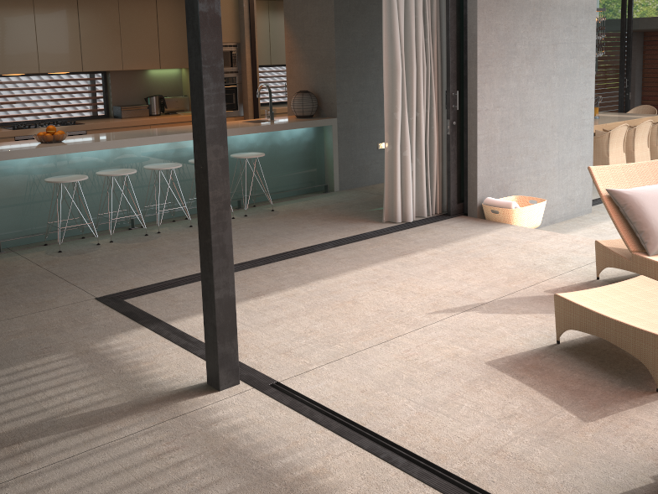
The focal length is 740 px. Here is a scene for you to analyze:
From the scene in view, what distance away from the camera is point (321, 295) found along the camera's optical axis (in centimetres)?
532

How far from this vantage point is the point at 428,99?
7.27 m

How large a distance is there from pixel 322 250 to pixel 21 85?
199 inches

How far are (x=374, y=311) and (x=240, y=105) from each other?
241 inches

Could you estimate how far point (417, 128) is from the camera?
7.29m

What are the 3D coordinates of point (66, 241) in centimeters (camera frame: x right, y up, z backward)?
(-245, 5, -703)

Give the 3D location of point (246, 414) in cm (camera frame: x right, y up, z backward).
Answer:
(-39, -78, -361)

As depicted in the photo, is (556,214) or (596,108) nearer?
(556,214)

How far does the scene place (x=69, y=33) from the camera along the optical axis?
8885mm

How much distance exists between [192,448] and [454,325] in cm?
195

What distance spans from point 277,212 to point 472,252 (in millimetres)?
2496

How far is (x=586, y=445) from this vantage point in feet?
10.7

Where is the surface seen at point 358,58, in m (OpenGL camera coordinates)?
(0.36, 2.32, -8.93)

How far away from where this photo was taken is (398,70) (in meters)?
6.94

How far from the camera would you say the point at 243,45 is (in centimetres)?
1012

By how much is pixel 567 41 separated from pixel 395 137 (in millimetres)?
2562

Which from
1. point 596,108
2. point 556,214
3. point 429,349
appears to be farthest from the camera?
point 596,108

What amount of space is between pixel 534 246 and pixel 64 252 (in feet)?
13.5

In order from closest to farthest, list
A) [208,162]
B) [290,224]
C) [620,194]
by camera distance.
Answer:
[208,162]
[620,194]
[290,224]

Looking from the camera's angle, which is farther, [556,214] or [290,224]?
[556,214]

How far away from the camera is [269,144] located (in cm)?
852

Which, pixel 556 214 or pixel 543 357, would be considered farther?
pixel 556 214

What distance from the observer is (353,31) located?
8.81 metres
